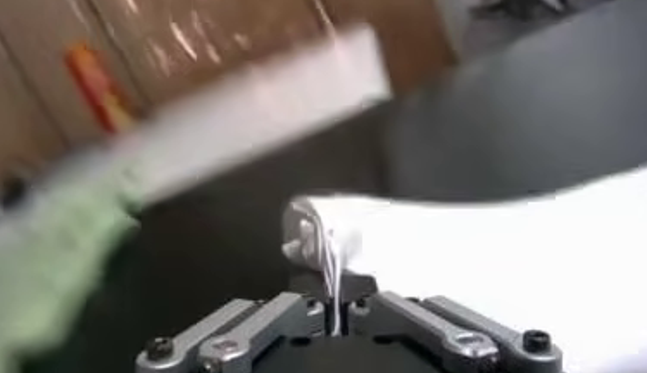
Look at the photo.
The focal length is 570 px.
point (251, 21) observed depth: 1.324 m
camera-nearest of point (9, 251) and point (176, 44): point (9, 251)
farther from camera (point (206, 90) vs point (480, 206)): point (206, 90)
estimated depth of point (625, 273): 0.270 m
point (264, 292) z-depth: 0.401 m
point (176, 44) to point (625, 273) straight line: 1.236 m
